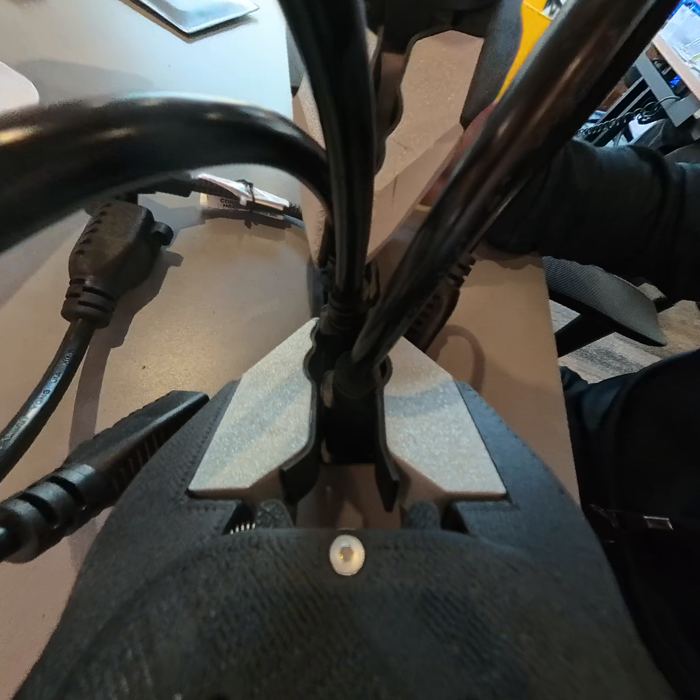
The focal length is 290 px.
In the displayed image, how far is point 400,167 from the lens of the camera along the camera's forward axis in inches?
3.94

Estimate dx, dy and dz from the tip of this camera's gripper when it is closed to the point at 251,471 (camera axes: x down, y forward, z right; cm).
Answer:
(4.2, -8.5, -2.2)

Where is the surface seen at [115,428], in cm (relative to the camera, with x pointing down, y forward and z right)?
(2.7, 10.2, -8.1)

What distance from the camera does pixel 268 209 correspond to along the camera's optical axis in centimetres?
19.8

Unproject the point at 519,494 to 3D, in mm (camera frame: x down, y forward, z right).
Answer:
(31, 63, 36)

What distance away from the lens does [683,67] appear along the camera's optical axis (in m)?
1.400

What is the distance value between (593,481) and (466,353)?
21.6 centimetres

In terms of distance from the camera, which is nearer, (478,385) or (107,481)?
(107,481)

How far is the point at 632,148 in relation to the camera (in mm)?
262

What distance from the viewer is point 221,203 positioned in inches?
7.80

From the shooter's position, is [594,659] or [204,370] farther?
[204,370]

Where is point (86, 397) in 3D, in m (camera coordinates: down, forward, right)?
(0.021, 0.132, -0.118)

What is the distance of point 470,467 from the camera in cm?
6.8

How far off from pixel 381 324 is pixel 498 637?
0.180 feet

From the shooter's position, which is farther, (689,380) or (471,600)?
(689,380)

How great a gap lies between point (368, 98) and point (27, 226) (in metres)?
0.051

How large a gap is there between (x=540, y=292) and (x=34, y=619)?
362mm

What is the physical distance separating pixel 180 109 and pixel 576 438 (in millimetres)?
425

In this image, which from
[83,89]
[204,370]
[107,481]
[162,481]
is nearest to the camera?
[162,481]

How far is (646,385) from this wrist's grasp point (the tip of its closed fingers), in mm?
358

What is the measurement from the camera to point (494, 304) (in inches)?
9.66

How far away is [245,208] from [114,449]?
0.534ft

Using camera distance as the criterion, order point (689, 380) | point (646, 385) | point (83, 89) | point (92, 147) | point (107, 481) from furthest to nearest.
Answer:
point (646, 385) > point (689, 380) > point (83, 89) > point (107, 481) > point (92, 147)

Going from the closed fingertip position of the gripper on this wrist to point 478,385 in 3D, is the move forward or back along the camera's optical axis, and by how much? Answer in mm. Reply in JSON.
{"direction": "forward", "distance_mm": 53}

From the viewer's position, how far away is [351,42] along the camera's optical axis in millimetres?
42

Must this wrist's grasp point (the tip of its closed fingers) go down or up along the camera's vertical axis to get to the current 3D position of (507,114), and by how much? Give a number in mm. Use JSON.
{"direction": "up", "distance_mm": 16}

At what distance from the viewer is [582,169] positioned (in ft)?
0.800
